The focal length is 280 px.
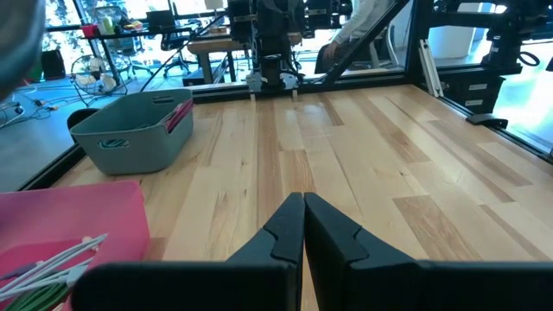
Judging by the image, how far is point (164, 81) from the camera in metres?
4.00

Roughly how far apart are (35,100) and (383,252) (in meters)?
5.13

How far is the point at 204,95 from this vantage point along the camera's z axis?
730mm

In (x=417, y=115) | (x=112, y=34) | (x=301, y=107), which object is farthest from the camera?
(x=112, y=34)

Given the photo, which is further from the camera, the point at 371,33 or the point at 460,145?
the point at 371,33

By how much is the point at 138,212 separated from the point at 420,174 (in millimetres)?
348

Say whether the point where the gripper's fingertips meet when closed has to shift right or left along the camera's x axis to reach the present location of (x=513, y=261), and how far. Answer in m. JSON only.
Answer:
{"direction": "right", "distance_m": 0.201}

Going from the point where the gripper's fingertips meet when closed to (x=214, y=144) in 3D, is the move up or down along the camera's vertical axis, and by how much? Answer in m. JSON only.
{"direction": "up", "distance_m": 0.044}

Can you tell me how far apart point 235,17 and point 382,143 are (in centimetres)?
34.9

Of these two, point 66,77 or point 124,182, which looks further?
point 66,77

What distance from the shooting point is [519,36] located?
2.207 feet

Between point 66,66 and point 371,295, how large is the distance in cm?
541.9

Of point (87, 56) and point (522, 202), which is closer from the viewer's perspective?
point (522, 202)

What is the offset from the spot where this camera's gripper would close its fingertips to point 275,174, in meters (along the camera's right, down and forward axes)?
(-0.015, 0.005, 0.295)

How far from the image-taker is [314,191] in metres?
0.36

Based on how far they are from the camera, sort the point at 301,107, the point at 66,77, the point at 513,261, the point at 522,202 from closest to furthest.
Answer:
the point at 513,261, the point at 522,202, the point at 301,107, the point at 66,77

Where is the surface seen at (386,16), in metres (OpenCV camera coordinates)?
(0.244, -0.319, 0.627)

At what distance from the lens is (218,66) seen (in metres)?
2.73

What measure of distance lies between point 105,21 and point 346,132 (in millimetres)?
4359

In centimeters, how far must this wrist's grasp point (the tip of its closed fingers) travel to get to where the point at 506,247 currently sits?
26.4

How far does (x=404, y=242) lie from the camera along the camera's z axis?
278 millimetres

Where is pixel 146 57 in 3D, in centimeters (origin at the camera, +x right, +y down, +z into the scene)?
(-200.8, -153.3, 422.7)

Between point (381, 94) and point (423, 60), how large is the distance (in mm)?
129

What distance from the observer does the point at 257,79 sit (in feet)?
2.33

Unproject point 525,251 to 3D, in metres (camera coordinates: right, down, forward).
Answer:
(0.228, 0.086, 0.255)

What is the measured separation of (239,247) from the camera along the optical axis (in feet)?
0.96

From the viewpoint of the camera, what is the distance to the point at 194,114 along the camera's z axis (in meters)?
0.66
